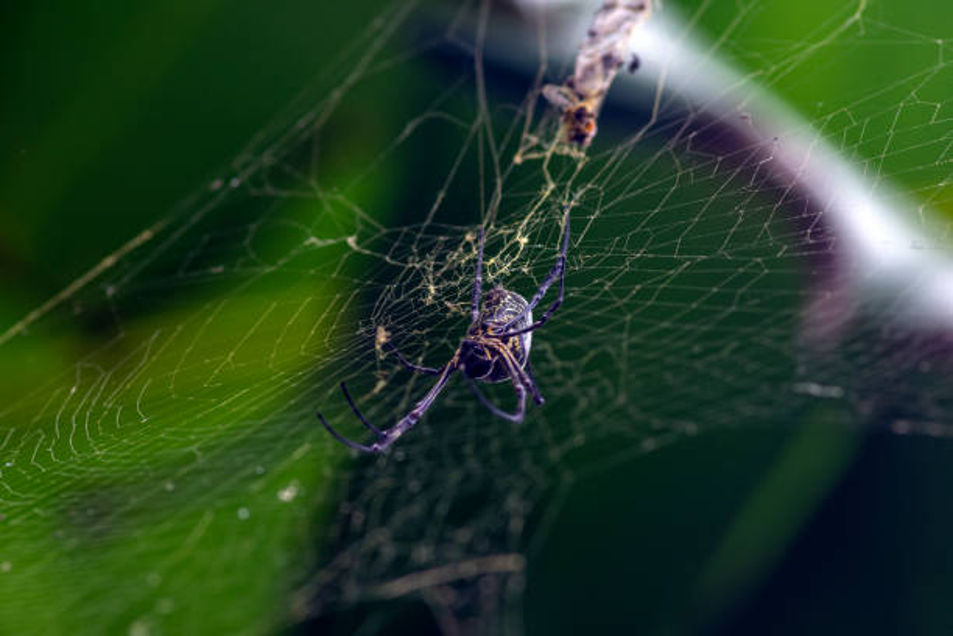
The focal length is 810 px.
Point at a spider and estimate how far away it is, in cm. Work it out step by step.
Position in the image: (480, 353)
Opposite edges: (358, 449), (567, 247)
Apparent size = √((567 − 358)² + (449 − 247)²) = 291 px
Actual size ≈ 5.8 cm
Depth = focal length × actual size / apparent size = 810 × 5.8 / 291 = 16.1 cm
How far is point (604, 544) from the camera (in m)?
0.192
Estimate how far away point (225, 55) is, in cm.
9.4
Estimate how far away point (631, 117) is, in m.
0.119
